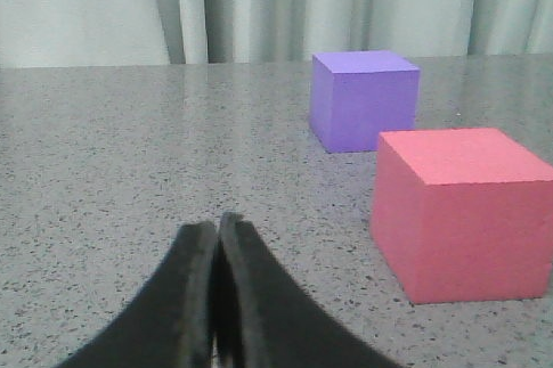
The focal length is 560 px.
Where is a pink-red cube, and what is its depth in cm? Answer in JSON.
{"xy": [469, 205], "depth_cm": 23.0}
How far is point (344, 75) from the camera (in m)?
0.38
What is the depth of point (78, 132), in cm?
45.0
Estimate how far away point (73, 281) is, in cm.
26.5
